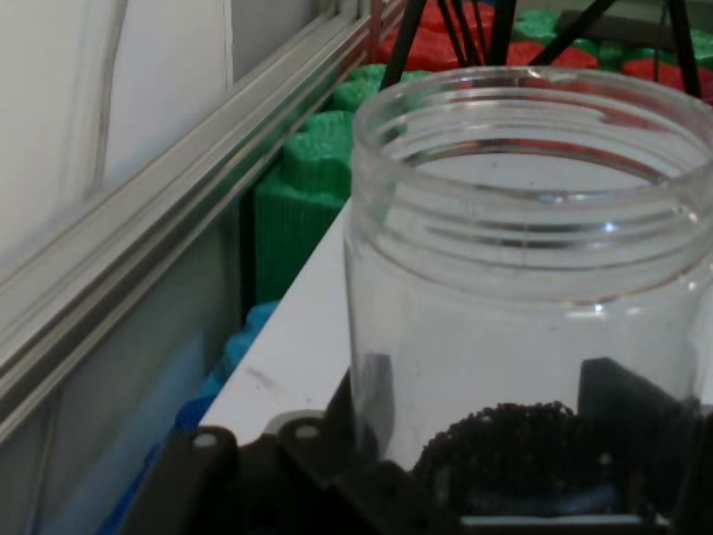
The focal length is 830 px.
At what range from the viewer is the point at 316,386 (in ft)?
1.450

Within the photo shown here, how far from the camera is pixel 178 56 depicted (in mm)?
741

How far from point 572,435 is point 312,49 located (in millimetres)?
851

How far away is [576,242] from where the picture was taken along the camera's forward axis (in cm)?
11.3

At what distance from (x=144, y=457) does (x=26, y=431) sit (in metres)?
0.245

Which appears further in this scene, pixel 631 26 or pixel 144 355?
pixel 631 26

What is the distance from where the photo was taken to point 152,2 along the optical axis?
68.2 cm

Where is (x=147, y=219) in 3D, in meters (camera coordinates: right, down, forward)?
(-0.151, -0.035, 0.591)

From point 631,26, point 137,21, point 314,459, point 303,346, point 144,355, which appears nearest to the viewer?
point 314,459

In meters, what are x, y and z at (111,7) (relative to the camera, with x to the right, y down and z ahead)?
(-0.189, -0.201, 0.632)

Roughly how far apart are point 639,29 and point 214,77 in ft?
2.027

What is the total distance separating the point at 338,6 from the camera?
3.473ft

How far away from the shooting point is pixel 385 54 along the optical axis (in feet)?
3.422

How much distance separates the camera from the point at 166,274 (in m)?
0.628

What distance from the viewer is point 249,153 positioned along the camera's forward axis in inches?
29.41

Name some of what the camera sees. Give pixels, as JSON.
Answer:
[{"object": "jar", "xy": [535, 327]}]

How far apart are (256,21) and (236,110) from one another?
167 millimetres

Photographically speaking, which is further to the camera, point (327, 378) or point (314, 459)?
point (327, 378)
